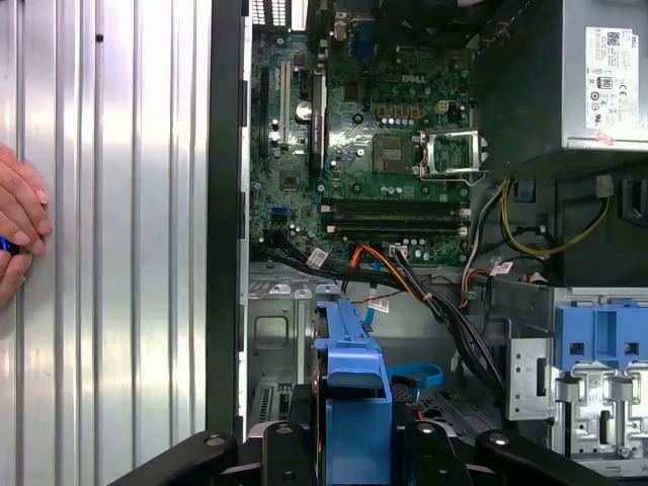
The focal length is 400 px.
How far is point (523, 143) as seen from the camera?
0.35m

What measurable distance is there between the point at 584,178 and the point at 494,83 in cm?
13.4

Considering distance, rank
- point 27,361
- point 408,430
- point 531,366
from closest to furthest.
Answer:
point 408,430 < point 531,366 < point 27,361

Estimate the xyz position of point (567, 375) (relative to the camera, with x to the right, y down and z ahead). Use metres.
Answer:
(0.185, 0.095, 0.299)

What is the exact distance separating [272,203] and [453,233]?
7.78 inches

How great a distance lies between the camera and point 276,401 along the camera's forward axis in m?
0.39

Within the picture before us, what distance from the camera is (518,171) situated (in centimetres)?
39.3

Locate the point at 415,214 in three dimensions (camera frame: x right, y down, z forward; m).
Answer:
(0.100, -0.037, 0.433)

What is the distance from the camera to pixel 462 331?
0.35m

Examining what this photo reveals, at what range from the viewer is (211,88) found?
0.874ft

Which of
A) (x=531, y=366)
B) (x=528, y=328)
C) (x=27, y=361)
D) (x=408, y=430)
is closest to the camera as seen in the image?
(x=408, y=430)

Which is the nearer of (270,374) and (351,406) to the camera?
(351,406)

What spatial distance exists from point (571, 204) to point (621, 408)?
221 mm

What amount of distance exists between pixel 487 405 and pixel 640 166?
260 millimetres

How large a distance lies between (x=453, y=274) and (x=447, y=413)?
146 millimetres

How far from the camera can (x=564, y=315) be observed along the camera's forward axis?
290 millimetres

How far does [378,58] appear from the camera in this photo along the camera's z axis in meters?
0.44

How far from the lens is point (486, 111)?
1.387 ft

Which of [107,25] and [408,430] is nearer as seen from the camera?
[408,430]

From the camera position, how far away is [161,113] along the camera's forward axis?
436 mm

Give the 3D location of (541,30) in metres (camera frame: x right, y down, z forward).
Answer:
(0.182, -0.181, 0.330)

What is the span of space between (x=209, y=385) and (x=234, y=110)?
0.18 m

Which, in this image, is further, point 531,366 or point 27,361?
point 27,361
